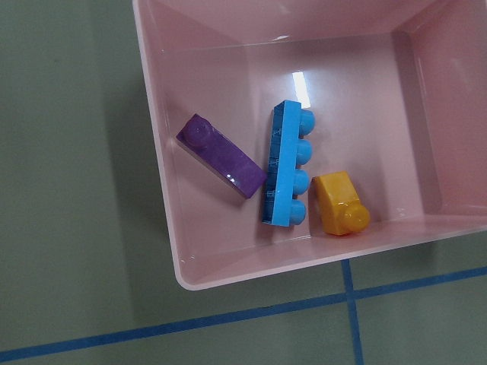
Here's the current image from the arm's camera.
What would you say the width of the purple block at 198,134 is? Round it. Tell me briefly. Measured across, the purple block at 198,134 comes to 3 cm.
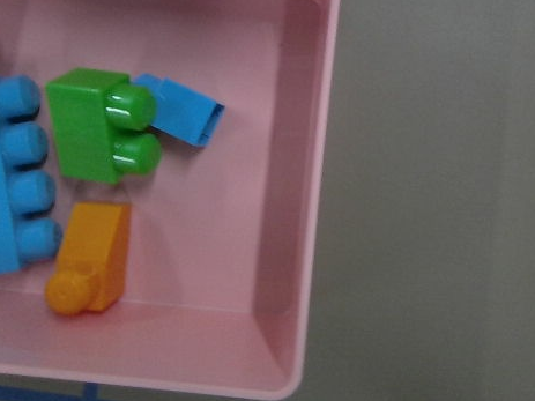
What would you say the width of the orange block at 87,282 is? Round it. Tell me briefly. Measured across, the orange block at 87,282 comes to 4 cm.
